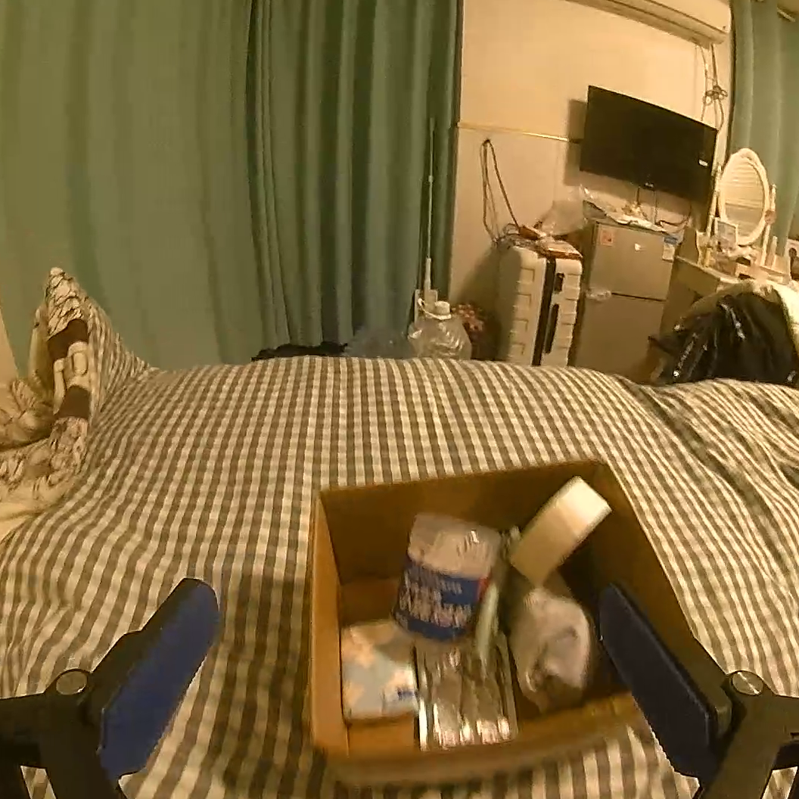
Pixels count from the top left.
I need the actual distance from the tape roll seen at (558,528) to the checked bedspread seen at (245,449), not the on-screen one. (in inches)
14.1

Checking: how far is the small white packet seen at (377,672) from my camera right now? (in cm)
29.4

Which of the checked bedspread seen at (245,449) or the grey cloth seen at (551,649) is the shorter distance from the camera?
grey cloth

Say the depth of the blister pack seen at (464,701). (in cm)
28.8

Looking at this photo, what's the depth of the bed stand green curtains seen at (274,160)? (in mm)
1741

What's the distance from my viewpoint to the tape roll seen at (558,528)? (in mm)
285

